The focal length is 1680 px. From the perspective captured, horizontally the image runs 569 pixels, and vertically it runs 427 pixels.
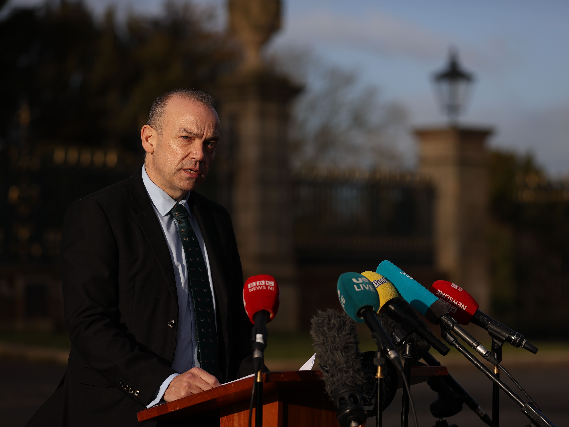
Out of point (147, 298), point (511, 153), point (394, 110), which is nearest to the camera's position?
point (147, 298)

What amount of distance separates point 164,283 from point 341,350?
1.30 m

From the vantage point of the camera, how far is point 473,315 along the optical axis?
19.4 ft

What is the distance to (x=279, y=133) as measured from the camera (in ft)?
91.2

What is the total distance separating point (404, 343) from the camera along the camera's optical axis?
548cm

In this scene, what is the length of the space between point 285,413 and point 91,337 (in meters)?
0.85

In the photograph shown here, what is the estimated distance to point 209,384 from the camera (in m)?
5.52

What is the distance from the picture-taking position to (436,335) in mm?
27519

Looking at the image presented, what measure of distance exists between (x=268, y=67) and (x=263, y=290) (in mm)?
24605

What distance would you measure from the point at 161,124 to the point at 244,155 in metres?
21.0

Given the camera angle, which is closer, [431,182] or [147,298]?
[147,298]

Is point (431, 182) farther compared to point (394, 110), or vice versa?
point (394, 110)

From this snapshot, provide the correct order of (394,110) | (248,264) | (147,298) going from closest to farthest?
(147,298)
(248,264)
(394,110)

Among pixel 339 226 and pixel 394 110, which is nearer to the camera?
pixel 339 226

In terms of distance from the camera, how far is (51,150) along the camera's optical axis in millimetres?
28925

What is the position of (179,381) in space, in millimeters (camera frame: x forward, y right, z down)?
(5564, -347, 556)

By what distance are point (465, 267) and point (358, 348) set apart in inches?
995

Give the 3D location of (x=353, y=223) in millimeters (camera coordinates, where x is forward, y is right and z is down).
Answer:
(29338, 1195, 178)

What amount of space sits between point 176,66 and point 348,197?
27.6 metres

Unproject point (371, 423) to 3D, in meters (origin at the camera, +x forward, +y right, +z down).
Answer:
(16.90, 0.87, 2.11)

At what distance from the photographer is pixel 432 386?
6.22 m

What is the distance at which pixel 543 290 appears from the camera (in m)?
31.4

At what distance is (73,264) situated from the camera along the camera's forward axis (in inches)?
237
